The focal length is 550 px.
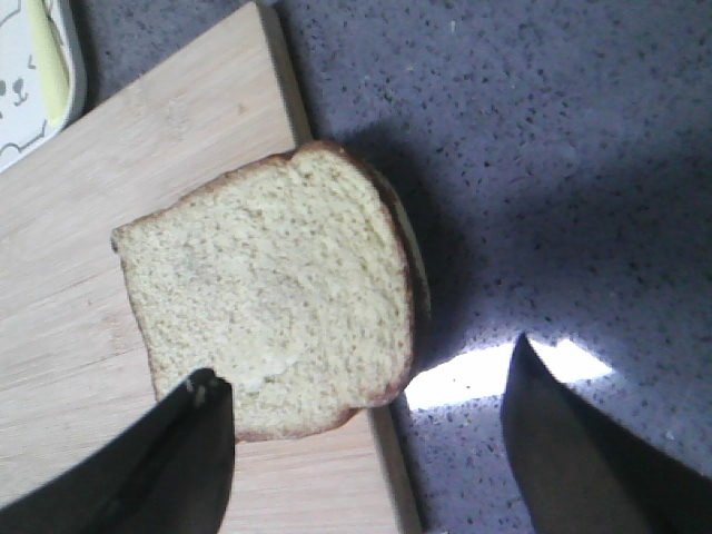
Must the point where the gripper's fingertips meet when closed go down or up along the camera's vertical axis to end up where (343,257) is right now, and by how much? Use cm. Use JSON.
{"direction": "up", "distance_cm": 3.1}

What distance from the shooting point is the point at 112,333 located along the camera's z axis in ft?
0.98

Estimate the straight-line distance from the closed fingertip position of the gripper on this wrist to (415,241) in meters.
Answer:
0.10

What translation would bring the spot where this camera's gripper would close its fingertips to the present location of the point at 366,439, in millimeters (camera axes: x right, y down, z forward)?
(3, 44, 107)

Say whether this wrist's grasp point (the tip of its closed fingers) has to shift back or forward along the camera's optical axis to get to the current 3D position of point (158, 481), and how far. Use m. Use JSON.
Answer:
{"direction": "back", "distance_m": 0.037}

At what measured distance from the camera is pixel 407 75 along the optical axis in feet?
0.74

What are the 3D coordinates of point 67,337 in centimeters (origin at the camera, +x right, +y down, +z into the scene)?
(-16.4, 4.8, 31.8)

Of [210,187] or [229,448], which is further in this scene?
[210,187]

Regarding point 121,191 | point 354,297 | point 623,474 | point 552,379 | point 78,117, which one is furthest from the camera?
point 78,117

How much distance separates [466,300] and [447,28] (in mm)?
108

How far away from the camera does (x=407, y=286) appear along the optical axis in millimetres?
193

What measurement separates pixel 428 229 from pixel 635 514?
0.546ft

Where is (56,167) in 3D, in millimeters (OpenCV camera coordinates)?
(-169, -50, 316)

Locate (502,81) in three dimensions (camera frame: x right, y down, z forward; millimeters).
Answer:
(56, -65, 208)

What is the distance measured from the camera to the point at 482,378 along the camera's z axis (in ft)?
0.71

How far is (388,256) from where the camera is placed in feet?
0.64

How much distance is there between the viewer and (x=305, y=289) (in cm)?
21.3

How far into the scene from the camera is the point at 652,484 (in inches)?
2.71

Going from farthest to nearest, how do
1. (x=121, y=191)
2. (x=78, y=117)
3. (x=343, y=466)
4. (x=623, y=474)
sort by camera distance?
(x=78, y=117) → (x=121, y=191) → (x=343, y=466) → (x=623, y=474)

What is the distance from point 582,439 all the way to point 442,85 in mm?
168

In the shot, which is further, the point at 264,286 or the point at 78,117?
the point at 78,117

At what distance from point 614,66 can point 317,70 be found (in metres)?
0.12

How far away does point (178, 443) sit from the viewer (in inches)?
3.45

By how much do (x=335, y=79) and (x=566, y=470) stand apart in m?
0.20

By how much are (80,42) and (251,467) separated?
10.29 inches

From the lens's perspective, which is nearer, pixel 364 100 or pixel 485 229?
pixel 485 229

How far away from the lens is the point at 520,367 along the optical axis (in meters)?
0.11
